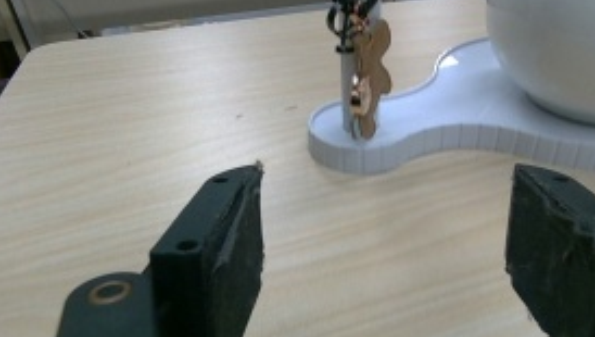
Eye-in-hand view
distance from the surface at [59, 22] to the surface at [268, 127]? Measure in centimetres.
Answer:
The distance is about 141.4 centimetres.
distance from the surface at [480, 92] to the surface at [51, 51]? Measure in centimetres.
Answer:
The distance is about 35.7 centimetres.
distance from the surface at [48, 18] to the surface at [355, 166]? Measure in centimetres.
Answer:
The distance is about 148.7 centimetres.
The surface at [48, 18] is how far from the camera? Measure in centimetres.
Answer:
Its depth is about 144.9 centimetres.
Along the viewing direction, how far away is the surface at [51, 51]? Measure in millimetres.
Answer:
Roughly 425 millimetres.
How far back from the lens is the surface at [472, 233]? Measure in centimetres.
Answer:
That's 19.6 centimetres.
